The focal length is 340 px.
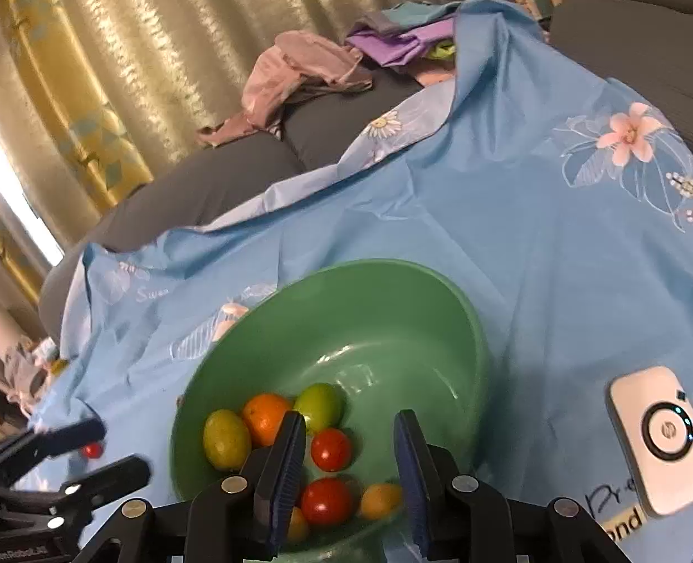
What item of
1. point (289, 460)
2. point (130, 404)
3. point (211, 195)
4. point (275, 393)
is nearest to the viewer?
point (289, 460)

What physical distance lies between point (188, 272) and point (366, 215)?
14.79 inches

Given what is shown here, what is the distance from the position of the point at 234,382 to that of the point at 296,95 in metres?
0.557

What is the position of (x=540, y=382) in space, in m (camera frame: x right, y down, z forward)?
(0.132, 0.064, 0.197)

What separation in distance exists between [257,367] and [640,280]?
0.345 m

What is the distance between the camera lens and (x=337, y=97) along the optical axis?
0.584m

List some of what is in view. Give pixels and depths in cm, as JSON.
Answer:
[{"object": "green bowl", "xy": [382, 312], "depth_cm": 25.0}]

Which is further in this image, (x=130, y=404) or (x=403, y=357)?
(x=130, y=404)

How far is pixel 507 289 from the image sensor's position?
10.96 inches

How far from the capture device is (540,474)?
0.148m

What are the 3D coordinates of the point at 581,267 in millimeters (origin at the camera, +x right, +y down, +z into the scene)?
(218, -21, 267)

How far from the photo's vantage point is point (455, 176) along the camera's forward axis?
1.605 ft

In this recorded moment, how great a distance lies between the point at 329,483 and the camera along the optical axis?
0.177m

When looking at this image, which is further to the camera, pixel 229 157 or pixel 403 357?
pixel 229 157

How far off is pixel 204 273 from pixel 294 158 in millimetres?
270

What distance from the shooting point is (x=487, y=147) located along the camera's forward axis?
50.3 centimetres

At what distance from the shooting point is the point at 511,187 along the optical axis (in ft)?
1.383

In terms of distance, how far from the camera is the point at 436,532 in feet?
0.194
